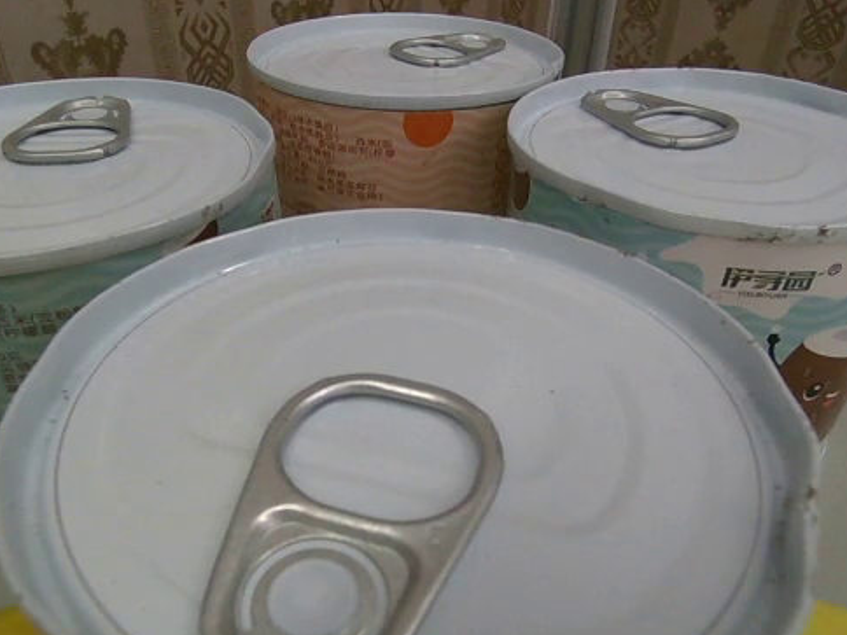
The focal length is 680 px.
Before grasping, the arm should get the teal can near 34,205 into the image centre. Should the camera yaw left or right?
left
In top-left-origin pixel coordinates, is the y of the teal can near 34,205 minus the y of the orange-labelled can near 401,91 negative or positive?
positive
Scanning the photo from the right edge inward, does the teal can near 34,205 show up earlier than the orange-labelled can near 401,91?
no
